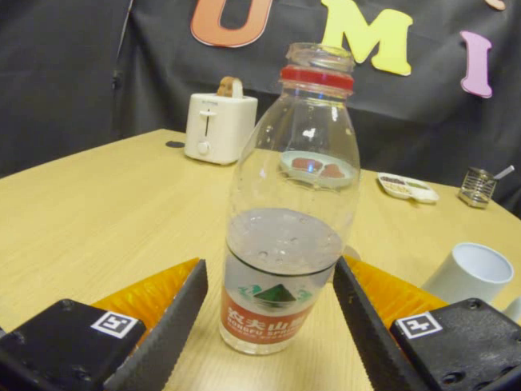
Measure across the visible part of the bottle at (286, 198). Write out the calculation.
True size ≈ 5.4 cm
Opposite edges: (232, 187), (353, 213)
Size in the image = √((353 − 232)² + (213 − 187)²) = 124 px
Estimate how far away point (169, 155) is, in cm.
56.8
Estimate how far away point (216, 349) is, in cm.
14.7
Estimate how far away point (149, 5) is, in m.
0.695
